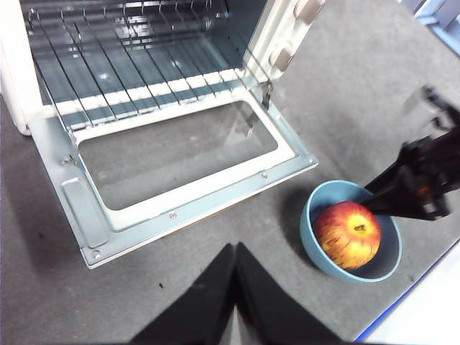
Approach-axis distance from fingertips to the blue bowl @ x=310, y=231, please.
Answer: 19.9 centimeters
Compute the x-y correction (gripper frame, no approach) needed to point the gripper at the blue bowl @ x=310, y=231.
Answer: right: 7.9 centimeters, down: 10.9 centimeters
